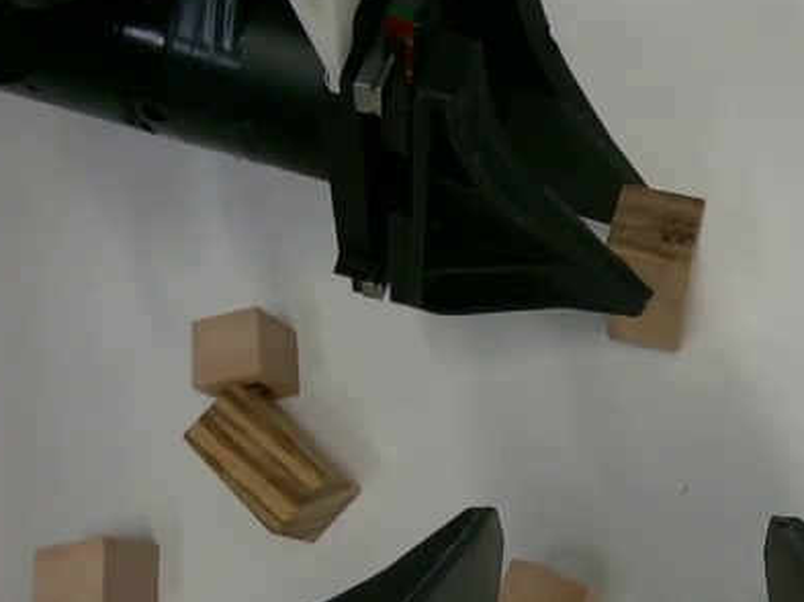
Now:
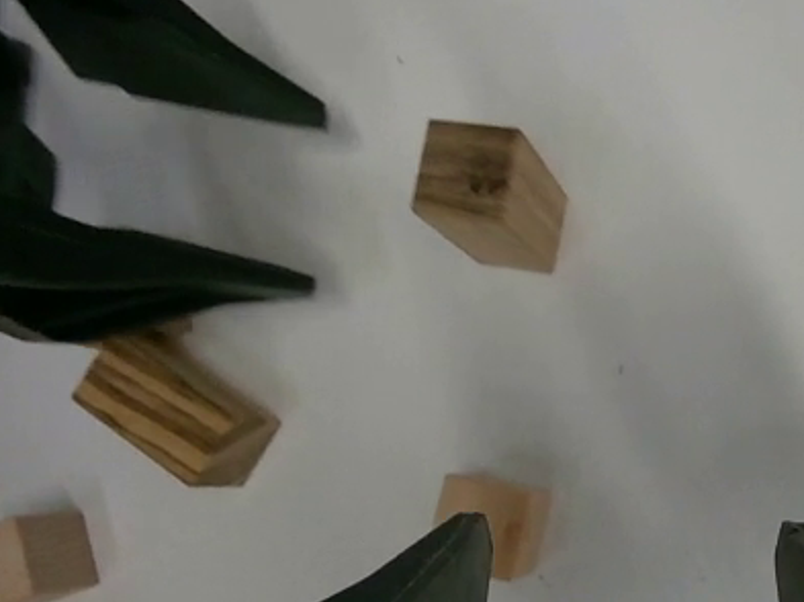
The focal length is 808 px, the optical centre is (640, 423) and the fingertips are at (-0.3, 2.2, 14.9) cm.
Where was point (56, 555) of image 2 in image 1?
[128, 580]
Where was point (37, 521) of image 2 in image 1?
[120, 543]
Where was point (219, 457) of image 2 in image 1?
[304, 511]
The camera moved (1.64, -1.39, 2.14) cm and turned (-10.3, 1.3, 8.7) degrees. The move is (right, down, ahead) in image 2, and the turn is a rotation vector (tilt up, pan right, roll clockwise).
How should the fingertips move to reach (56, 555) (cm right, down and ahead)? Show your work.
Same point in image 1: (128, 580)
Lens distortion: small
Corrected for the turn = (128, 580) rotated by (10.3, -1.3, -8.7) degrees = (135, 510)
Disparity in x = 135 - 56 = 79 px
Pixels from centre = 135 - 640 = -505 px
Depth = (focal length * move right - pixels from centre * move ahead) / disparity = (808 * 1.64 - (-505) * 2.14) / 79 = (1325.12 - (-1080.7)) / 79 = 2405.82 / 79 = 30.5 cm
Right of the camera ≈ -22.4 cm
Down from the camera ≈ 5.1 cm
Offset = (right, down, depth) - fingertips = (-22.4, 5.1, 30.5) - (-0.3, 2.2, 14.9) = (-22.1, 2.9, 15.6) cm
Would closing now pinch that exact spot? no
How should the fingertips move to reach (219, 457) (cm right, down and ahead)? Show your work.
Same point in image 1: (304, 511)
Lens distortion: small
Corrected for the turn = (304, 511) rotated by (10.3, -1.3, -8.7) degrees = (292, 417)
Disparity in x = 292 - 219 = 73 px
Pixels from centre = 292 - 640 = -348 px
Depth = (focal length * move right - pixels from centre * move ahead) / disparity = (808 * 1.64 - (-348) * 2.14) / 73 = (1325.12 - (-744.72)) / 73 = 2069.84 / 73 = 28.4 cm
Right of the camera = (x - centre x) * depth / focal length = (219 - 640) * 28.4 / 808 = -14.8 cm
Down from the camera = (y - centre y) * depth / focal length = (457 - 423) * 28.4 / 808 = 1.2 cm
Offset = (right, down, depth) - fingertips = (-14.8, 1.2, 28.4) - (-0.3, 2.2, 14.9) = (-14.5, -1.0, 13.5) cm
Would closing now pinch that exact spot? no
